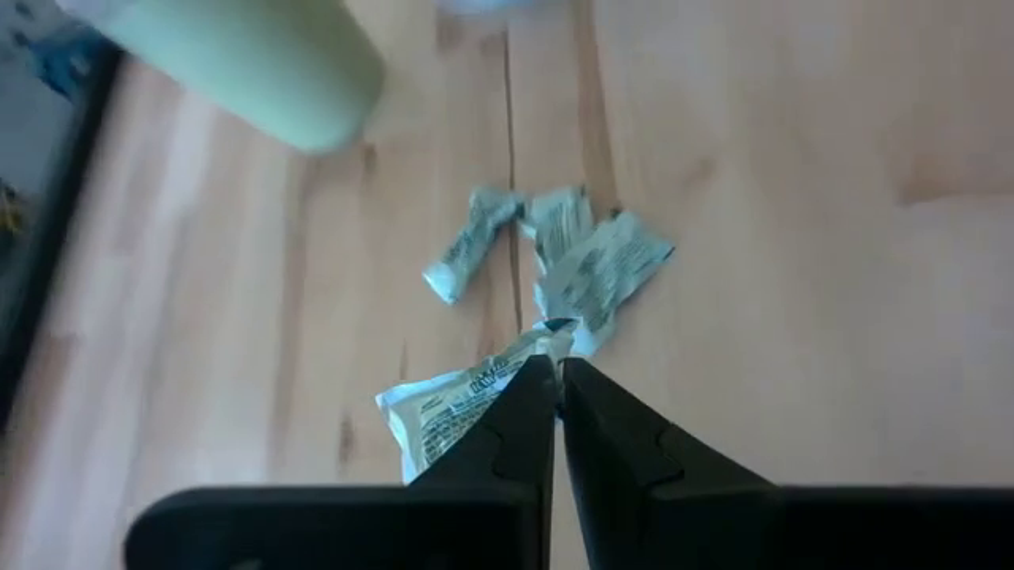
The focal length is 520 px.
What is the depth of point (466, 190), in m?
0.236
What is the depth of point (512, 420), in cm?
7.6
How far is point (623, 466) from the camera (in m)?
0.065
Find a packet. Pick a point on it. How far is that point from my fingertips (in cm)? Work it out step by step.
Where the fingertips would meet: pixel (559, 379), depth ~ 11.0 cm
Packet: pixel (495, 205), depth ~ 21.6 cm
Forward = object depth - fingertip depth = 21.6 - 11.0 = 10.6 cm
Right of the fingertips ~ -1.7 cm
Down from the fingertips ~ -5.5 cm
Distance = sqrt(forward**2 + right**2 + down**2) = sqrt(10.6**2 + (-1.7)**2 + (-5.5)**2) = 12.1 cm
